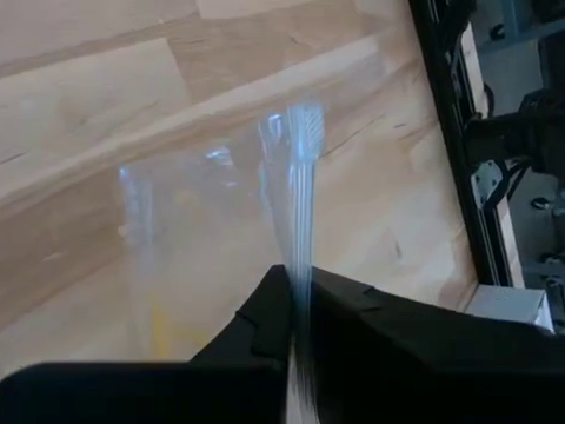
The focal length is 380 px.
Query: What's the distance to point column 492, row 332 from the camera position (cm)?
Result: 5.3cm
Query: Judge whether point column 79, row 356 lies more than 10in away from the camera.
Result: nope
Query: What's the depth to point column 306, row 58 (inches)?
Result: 12.6in
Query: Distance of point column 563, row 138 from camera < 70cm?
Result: yep
